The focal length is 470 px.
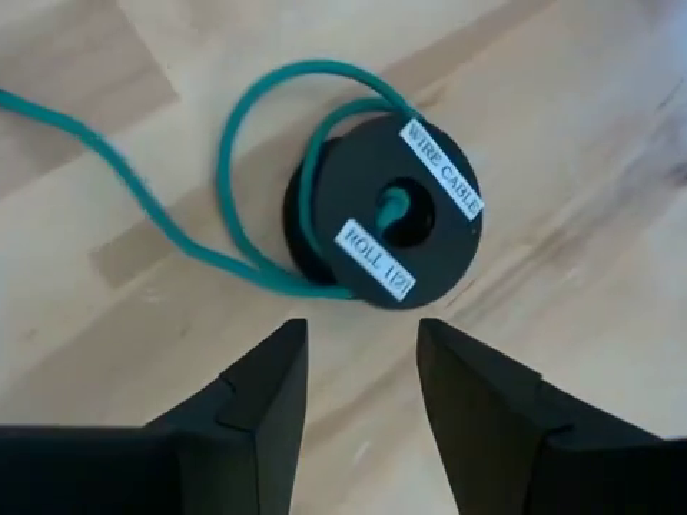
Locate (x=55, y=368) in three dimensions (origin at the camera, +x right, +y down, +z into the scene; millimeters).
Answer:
(-97, 37, 147)

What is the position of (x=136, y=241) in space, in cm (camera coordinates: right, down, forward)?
(-7.3, -0.6, 15.7)

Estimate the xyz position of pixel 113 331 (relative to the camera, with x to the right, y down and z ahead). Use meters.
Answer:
(-0.080, 0.026, 0.155)

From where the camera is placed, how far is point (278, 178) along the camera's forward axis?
0.587ft

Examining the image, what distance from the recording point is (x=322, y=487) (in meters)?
0.190

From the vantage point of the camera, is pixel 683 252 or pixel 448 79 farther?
pixel 683 252

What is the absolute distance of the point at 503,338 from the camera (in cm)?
23.0

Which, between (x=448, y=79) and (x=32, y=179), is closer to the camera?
(x=32, y=179)

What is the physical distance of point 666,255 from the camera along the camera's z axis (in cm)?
28.0

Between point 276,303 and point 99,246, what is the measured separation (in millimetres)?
67

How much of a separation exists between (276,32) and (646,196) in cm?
22.2

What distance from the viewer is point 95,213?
0.151 m

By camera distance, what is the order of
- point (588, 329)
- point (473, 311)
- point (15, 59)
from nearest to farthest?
1. point (15, 59)
2. point (473, 311)
3. point (588, 329)

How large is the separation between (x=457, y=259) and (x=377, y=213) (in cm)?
3.7

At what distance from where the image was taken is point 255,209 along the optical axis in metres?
0.175

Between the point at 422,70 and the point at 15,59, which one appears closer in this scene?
the point at 15,59

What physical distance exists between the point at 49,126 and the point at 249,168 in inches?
2.68

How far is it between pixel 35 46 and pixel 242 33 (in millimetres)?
70

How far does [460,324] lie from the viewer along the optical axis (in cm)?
21.8

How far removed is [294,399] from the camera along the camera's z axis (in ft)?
0.275

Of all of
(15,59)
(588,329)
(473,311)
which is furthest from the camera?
(588,329)

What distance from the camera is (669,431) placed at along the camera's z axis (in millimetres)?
286

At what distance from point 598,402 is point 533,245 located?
0.099 meters
